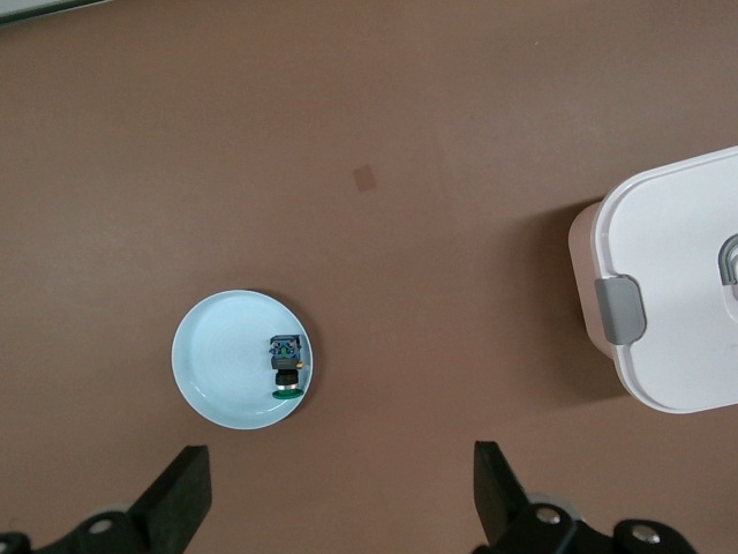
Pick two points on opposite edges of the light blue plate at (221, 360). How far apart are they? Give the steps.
Actual span ≈ 18.2 cm
Edge pixels: (242, 291), (242, 428)
Span in the image = 428 - 291 = 137 px
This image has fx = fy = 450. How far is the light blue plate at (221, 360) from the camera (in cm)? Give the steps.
Distance = focal length × actual span / span in the image = 450 × 18.2 / 137 = 59.8 cm
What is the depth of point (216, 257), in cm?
58.3
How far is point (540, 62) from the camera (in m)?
0.54
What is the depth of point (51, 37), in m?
0.56
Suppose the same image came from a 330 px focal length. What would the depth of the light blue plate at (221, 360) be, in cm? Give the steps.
Distance = focal length × actual span / span in the image = 330 × 18.2 / 137 = 43.8 cm
